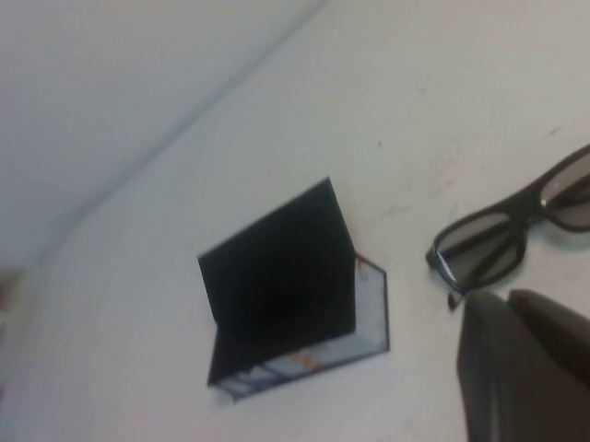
Checking the surface at (413, 44) against the surface at (470, 393), the one with less depth is the surface at (470, 393).
The range from the camera to the surface at (384, 160) is 53 centimeters.
From where the picture was taken, the surface at (383, 143) is about 55 centimeters away.
Of the two, the surface at (258, 414) and the surface at (555, 208), the farther is the surface at (258, 414).
